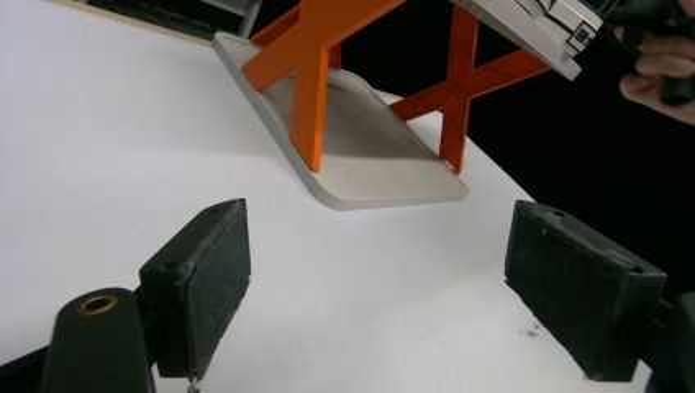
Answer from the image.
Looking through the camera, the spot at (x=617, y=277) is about 2.7 in away.
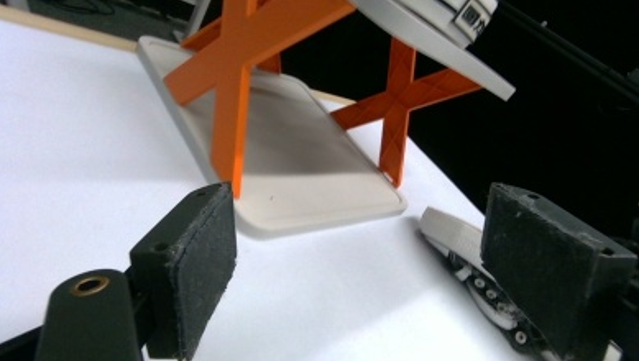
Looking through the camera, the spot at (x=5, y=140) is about 8.1 in away.
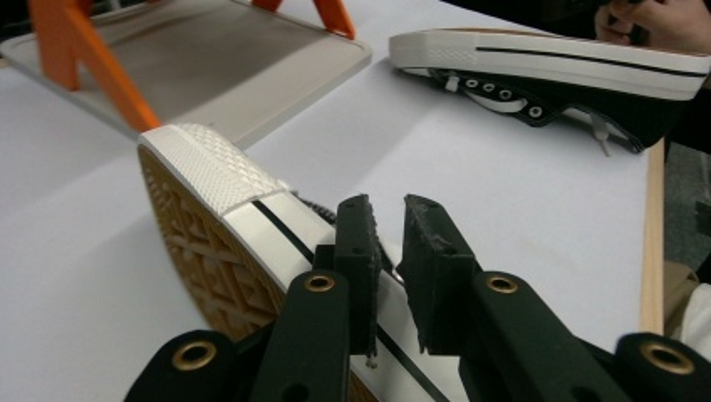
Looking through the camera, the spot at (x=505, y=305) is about 2.6 in away.
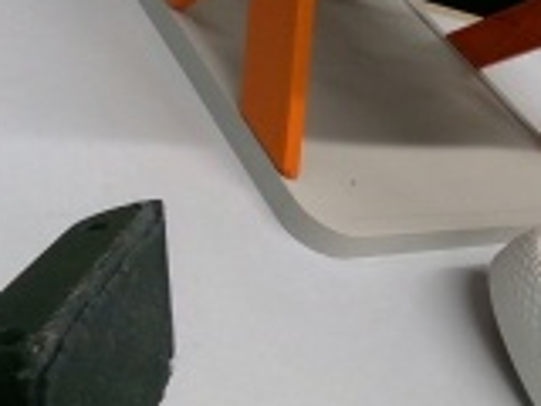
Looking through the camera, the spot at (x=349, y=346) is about 9.5 in away.
